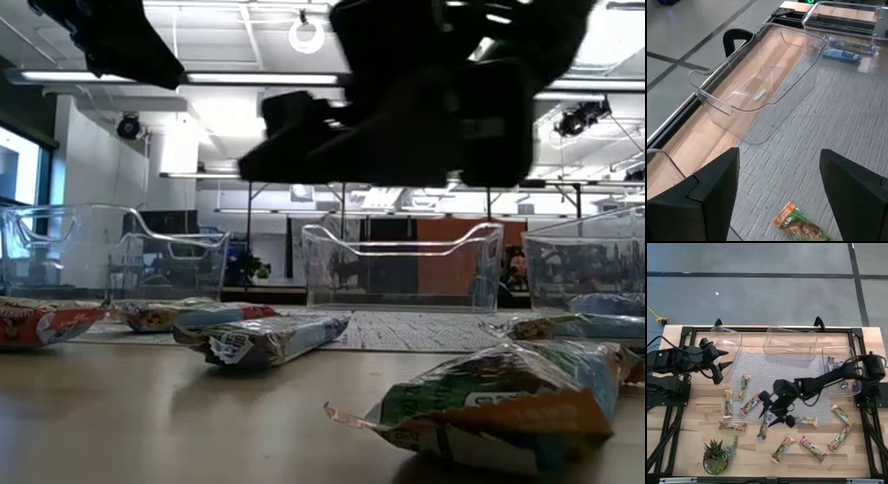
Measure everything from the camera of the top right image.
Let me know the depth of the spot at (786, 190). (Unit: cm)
35.2
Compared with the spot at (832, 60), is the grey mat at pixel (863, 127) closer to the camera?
yes
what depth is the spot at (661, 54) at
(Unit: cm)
231.6
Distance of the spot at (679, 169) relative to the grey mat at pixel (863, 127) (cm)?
35.9
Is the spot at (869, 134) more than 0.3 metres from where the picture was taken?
yes
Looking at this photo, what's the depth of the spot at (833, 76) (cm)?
54.0
